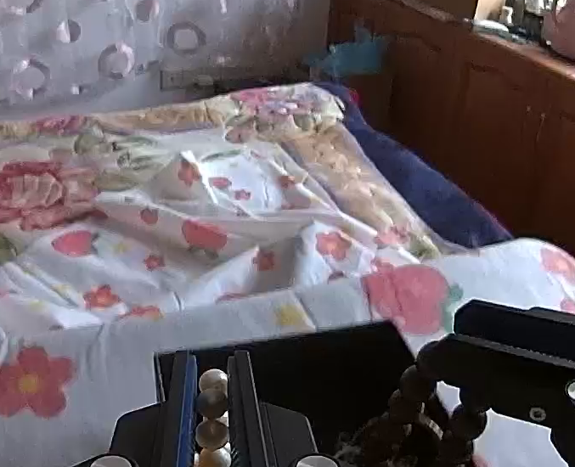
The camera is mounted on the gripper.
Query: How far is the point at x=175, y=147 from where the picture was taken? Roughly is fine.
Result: ~107 cm
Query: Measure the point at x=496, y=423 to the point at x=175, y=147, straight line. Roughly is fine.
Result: ~91 cm
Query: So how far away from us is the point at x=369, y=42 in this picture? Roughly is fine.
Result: ~178 cm
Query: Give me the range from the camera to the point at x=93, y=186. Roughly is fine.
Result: ~94 cm
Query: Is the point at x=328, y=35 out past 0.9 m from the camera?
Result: yes
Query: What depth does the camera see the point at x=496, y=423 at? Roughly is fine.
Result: ~29 cm
